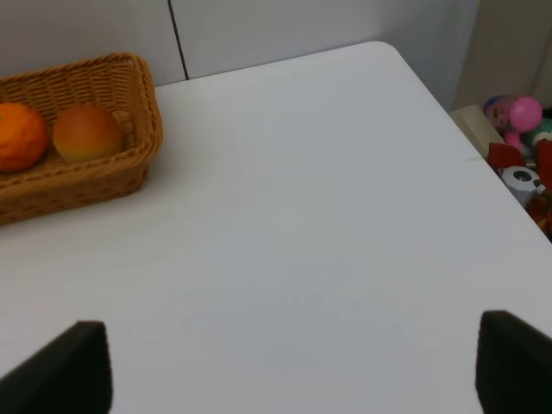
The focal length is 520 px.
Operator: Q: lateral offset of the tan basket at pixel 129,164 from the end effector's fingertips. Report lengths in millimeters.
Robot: 138 mm left
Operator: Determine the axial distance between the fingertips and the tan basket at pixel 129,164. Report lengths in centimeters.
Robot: 36.5 cm
